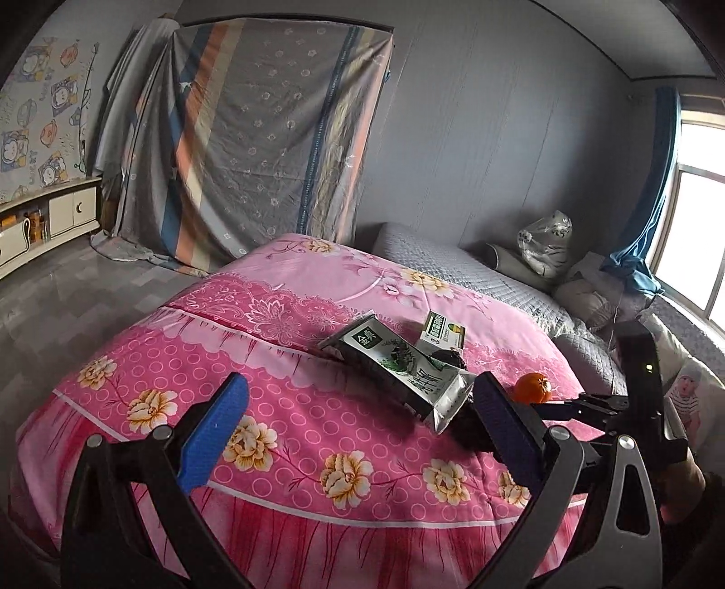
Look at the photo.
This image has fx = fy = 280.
Does the camera see pixel column 534, row 393 from a shorter distance than pixel column 424, row 191?
Yes

What's the distance from my viewpoint to pixel column 475, row 301 in millimetres?
610mm

What's the distance to pixel column 396, row 412 from the camera position in millimetres?
259mm

